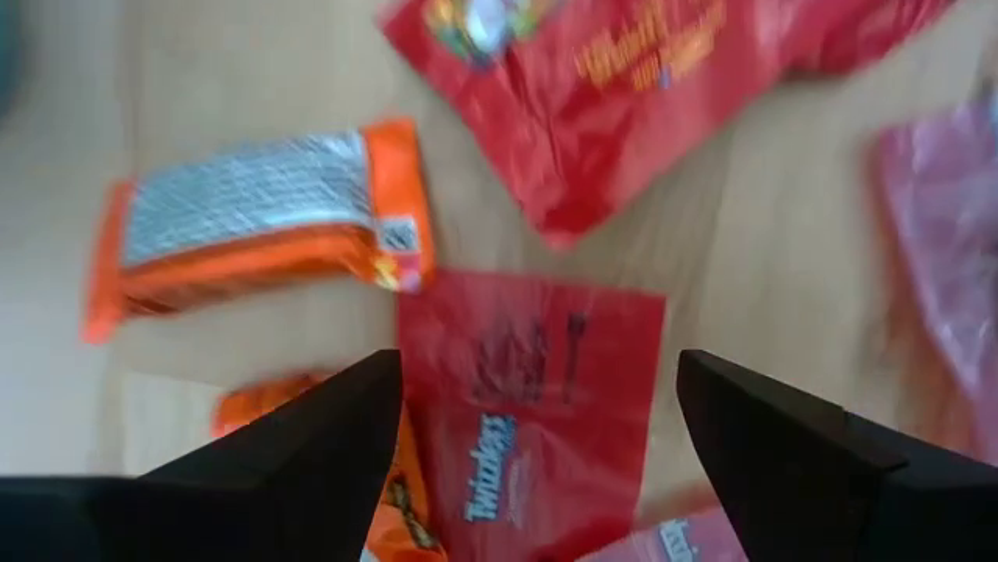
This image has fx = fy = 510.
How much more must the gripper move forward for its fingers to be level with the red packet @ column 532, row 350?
Roughly 0.5cm.

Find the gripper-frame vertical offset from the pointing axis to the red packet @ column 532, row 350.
Up by 0.3cm.

